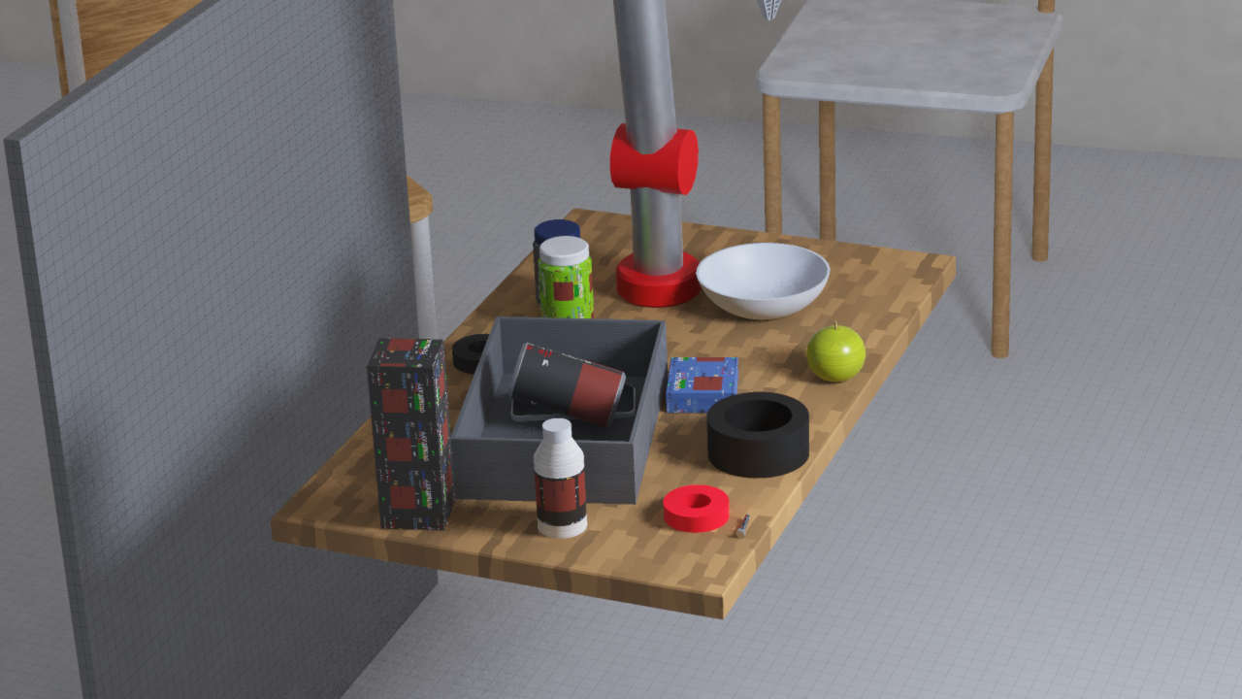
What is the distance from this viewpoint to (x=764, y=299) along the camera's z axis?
3.589 meters

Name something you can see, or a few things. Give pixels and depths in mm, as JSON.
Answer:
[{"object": "can", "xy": [567, 384], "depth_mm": 3365}, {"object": "jar", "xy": [566, 279], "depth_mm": 3585}]

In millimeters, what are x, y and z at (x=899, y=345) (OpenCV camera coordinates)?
(334, -5, 3597)

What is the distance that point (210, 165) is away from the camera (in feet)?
11.633

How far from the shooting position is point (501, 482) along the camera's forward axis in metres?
3.268

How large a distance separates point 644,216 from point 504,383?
29.7 centimetres

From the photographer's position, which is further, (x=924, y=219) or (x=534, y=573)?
(x=924, y=219)

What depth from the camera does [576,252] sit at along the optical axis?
3.580 m

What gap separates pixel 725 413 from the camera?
10.962 feet

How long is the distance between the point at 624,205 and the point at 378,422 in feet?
7.839

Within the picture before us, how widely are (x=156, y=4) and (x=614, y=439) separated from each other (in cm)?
148.3

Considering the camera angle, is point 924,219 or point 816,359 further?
point 924,219

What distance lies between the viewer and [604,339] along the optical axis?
11.501 ft

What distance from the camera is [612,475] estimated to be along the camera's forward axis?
3245 mm

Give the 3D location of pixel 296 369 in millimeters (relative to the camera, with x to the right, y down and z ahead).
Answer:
(-414, 25, 3830)

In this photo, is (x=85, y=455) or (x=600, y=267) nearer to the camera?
(x=85, y=455)

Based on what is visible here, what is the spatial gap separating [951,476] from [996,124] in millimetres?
579

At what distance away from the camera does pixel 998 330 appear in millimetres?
4893
